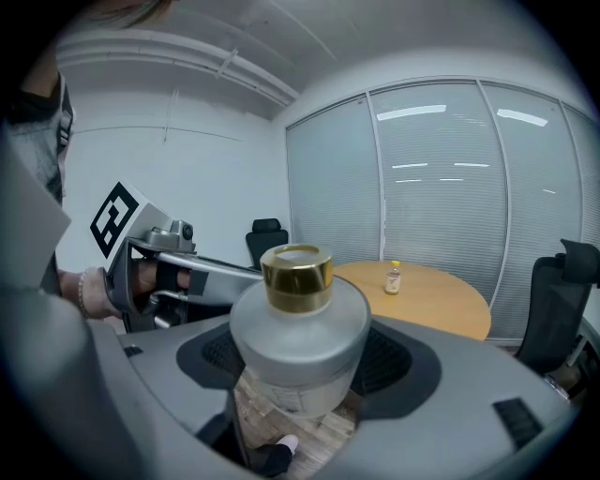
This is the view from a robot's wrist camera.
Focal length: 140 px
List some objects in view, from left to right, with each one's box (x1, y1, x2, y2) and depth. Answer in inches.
- black office chair: [246, 218, 289, 270], 67.2 in
- small yellow-capped bottle: [384, 261, 400, 294], 24.0 in

